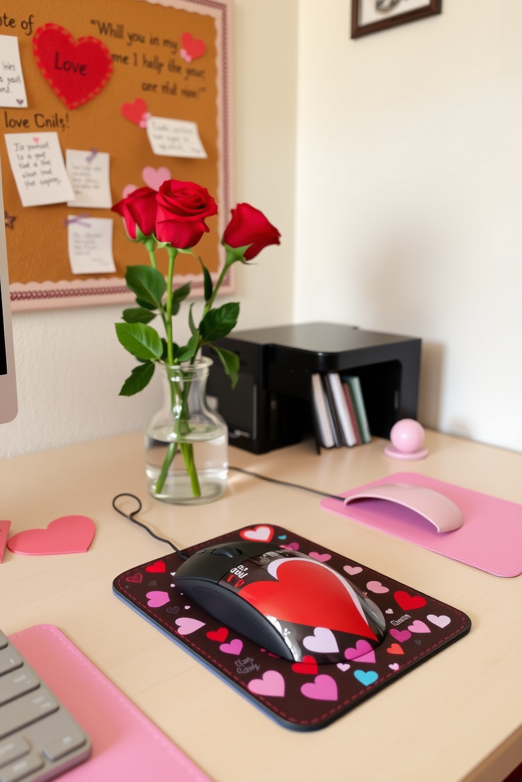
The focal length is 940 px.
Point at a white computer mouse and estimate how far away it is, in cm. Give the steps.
Location: (416, 504)
Opposite edges: (346, 497), (463, 517)
Size in the image = sqrt((463 - 346)**2 + (517 - 497)**2) = 119 px
Real size ~ 8.8 cm
Distance = focal length * real size / size in the image = 940 * 8.8 / 119 = 69.5 cm
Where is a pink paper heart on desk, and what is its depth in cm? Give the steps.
Location: (56, 537)
Opposite edges: (7, 546), (96, 530)
Size in the image = sqrt((96 - 7)**2 + (546 - 530)**2) = 90 px
Real size ~ 6.4 cm
Distance = focal length * real size / size in the image = 940 * 6.4 / 90 = 66.8 cm
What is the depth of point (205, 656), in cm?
54.2
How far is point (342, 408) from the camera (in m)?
0.88
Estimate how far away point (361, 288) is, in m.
1.00
